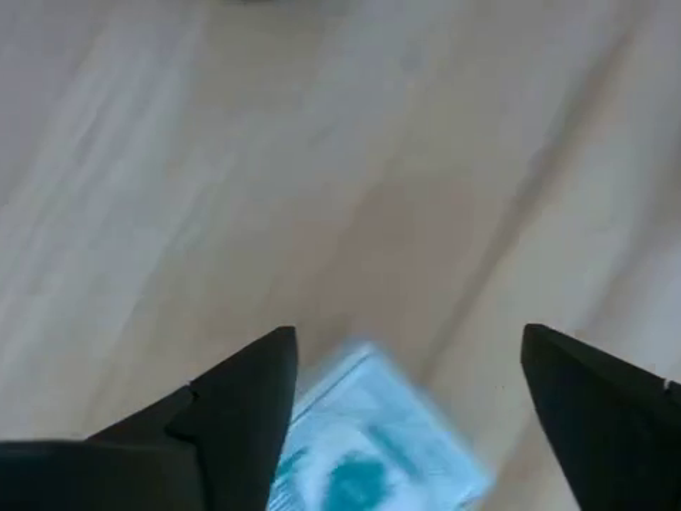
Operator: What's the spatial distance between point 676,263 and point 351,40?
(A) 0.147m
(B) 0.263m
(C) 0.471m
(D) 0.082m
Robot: A
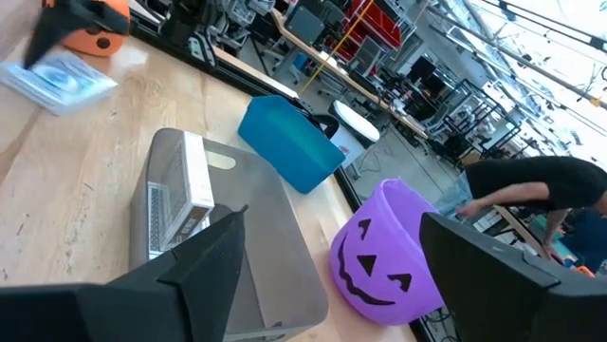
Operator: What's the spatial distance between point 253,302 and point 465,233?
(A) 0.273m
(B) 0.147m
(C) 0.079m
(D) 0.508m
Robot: A
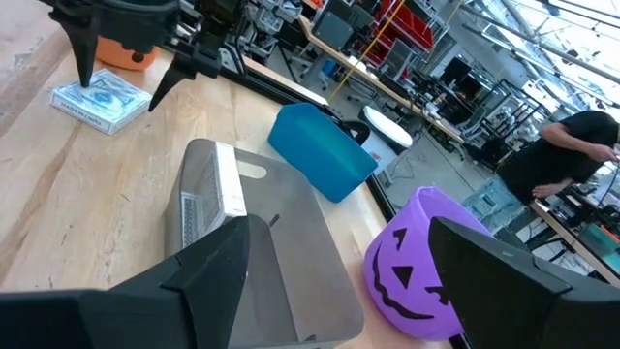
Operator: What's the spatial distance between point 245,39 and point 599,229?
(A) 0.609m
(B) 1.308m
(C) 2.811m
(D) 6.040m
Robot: C
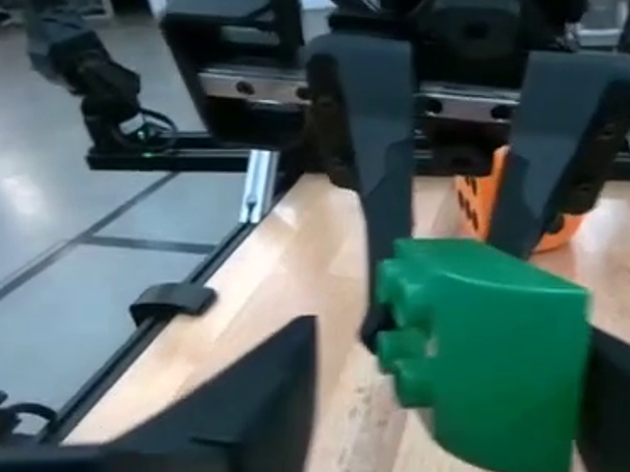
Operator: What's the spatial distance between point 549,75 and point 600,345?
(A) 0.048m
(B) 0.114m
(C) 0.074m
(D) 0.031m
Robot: C
